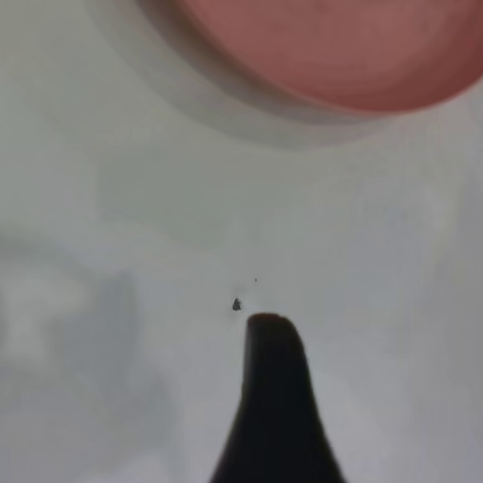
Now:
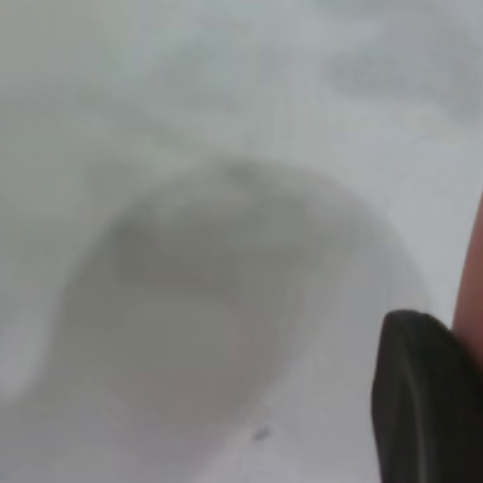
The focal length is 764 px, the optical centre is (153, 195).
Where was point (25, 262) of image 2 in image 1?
[20, 86]
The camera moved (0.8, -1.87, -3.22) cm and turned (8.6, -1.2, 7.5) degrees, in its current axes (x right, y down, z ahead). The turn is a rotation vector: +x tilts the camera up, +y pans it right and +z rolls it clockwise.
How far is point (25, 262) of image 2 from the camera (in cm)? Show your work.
Match in image 1: (20, 86)
Lens distortion: small
Corrected for the turn = (20, 86) rotated by (-8.6, 1.2, -7.5) degrees = (32, 218)
Shift in y = 218 - 262 = -44 px
Pixels from centre = 218 - 195 = 23 px
Depth = (focal length · move down - pixels from centre · move ahead) / shift = (764 · (-1.87) - 23 · (-3.22)) / (-44) = (-1428.68 - (-74.06)) / (-44) = -1354.62 / (-44) = 30.8 cm
